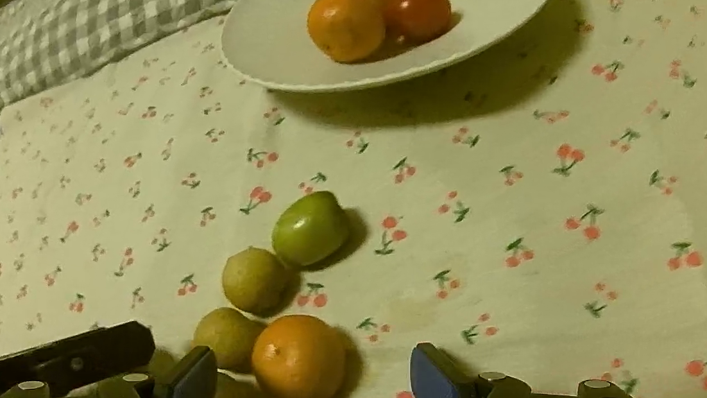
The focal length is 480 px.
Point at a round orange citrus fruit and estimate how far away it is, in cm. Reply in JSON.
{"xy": [298, 356], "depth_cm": 16.3}
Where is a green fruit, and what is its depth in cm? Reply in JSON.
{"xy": [312, 228], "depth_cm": 19.7}
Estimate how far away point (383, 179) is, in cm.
21.9
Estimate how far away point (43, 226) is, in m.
0.322
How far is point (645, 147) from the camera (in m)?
0.174
